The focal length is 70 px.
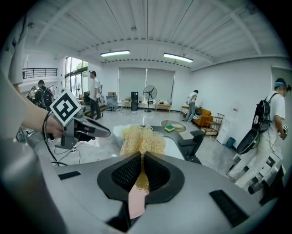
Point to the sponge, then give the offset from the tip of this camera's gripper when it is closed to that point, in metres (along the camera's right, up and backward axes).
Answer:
(142, 140), offset (0.003, 0.016, -0.005)

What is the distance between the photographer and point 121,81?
11.818 ft

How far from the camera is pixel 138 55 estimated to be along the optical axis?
2539mm

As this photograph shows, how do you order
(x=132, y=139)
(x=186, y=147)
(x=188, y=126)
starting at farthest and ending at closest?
(x=188, y=126)
(x=186, y=147)
(x=132, y=139)

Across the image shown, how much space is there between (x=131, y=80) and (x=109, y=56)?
1.698 m

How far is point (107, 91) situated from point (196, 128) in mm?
4867

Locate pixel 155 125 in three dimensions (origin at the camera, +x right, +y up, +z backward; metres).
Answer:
(0.351, -0.256, -2.397)

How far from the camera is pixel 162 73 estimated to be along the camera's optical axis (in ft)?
11.309

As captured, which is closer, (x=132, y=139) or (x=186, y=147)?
(x=132, y=139)

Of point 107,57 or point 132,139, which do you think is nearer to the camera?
point 132,139

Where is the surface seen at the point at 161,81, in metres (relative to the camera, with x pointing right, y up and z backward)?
(0.932, 2.045, -3.621)

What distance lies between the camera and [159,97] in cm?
394.3

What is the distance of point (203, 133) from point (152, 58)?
12.770 ft

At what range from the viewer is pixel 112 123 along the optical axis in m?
2.288

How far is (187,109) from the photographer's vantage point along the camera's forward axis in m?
3.264

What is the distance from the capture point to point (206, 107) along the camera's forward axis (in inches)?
95.78

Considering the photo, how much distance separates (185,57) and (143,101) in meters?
2.940

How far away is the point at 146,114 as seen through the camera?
3254 mm
